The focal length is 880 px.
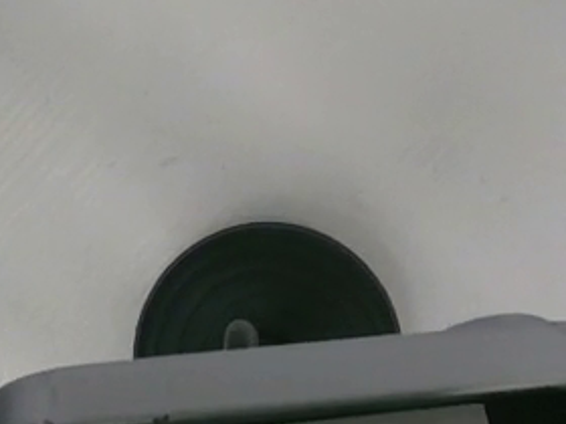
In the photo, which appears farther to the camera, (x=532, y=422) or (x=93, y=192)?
(x=93, y=192)

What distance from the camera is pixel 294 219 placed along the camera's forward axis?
380 millimetres

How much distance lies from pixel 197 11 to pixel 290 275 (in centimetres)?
12.4

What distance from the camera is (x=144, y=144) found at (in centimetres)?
38.1

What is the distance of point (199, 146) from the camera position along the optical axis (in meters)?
0.38

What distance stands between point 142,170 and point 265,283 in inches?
2.91

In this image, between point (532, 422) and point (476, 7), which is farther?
point (476, 7)

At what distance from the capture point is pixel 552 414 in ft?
0.34

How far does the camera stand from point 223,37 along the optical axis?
1.269 ft

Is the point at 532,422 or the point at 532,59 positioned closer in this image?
the point at 532,422

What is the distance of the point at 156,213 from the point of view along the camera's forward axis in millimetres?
378

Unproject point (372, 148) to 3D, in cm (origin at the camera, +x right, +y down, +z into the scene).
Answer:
(3.9, -2.8, 38.4)

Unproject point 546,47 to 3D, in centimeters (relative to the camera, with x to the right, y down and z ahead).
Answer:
(11.6, -7.2, 39.2)

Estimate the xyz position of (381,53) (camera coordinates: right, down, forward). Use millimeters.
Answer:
(43, -69, 389)

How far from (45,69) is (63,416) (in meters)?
0.31

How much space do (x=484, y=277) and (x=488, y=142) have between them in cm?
5.9

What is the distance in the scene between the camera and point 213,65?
15.18 inches

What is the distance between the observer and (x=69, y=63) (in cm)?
38.3

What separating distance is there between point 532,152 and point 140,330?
0.612 feet

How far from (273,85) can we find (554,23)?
12.7 cm

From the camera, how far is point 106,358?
0.37 metres
